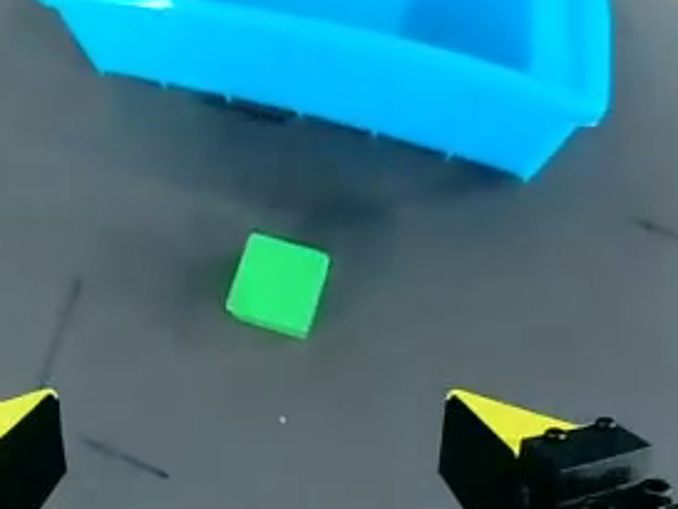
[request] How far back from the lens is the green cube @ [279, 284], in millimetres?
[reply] 186
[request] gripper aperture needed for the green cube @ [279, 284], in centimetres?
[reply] 3.0
